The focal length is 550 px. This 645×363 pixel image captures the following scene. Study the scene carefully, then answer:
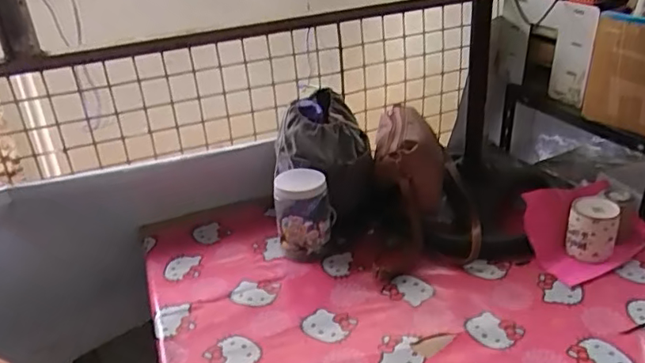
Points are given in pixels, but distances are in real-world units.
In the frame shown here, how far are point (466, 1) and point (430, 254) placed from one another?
61.7 cm

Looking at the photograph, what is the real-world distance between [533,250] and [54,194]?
93.7 cm

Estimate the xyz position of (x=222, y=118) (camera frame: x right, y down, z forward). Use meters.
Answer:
(-0.213, -0.135, 1.178)

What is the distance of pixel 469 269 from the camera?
3.243ft

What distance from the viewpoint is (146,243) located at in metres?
1.15

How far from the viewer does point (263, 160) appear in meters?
1.20

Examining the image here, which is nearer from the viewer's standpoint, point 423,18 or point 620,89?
point 620,89

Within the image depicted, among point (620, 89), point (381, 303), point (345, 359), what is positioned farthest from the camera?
point (620, 89)

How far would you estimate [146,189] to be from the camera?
1168mm

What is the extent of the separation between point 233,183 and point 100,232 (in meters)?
0.29

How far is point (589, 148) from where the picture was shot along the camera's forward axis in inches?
58.31

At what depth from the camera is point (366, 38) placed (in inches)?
48.43

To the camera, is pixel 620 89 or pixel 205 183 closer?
pixel 620 89

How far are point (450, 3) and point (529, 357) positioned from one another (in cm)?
82.6

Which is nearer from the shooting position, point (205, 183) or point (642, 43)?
point (642, 43)

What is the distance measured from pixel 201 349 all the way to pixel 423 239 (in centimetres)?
47.1

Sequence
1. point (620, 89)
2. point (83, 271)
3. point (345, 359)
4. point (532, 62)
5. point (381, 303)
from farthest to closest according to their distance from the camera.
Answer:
1. point (532, 62)
2. point (83, 271)
3. point (620, 89)
4. point (381, 303)
5. point (345, 359)

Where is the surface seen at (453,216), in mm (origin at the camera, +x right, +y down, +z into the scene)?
(252, 67, 1063)

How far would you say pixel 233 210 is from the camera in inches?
47.34

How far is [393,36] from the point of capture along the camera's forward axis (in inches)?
49.60

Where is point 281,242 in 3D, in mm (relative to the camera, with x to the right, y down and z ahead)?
(-80, 119, 1073)

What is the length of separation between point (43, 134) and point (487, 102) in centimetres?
101.5

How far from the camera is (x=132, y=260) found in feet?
3.88
